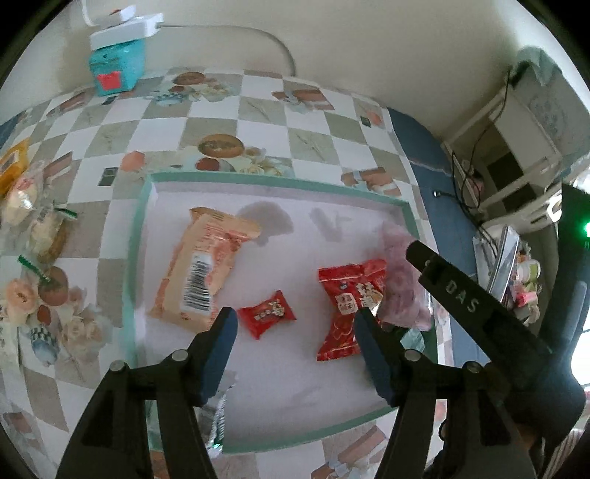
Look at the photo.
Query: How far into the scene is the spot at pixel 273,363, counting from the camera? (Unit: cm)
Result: 17.8 centimeters
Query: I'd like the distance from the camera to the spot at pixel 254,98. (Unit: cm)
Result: 27.4 centimeters
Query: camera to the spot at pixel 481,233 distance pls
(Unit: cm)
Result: 35.8 centimeters
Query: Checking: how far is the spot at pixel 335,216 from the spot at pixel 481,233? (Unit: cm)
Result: 36.8 centimeters
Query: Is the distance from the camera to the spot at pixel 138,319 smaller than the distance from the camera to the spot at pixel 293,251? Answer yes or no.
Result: yes
